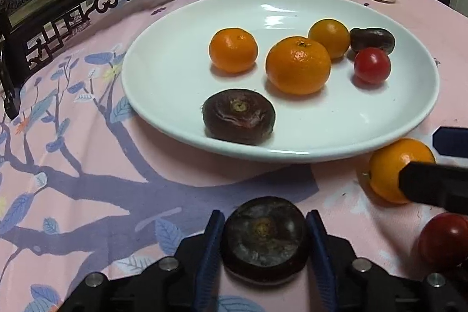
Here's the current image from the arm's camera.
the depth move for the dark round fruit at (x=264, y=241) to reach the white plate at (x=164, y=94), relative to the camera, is farther
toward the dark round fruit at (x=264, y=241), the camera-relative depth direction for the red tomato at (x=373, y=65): closer
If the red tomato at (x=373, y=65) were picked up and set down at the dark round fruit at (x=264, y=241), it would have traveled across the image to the left.
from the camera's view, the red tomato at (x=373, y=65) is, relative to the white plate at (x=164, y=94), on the right.
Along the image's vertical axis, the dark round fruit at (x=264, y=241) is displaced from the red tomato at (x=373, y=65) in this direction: down.
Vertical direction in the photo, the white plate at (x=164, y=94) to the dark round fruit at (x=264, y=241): down.
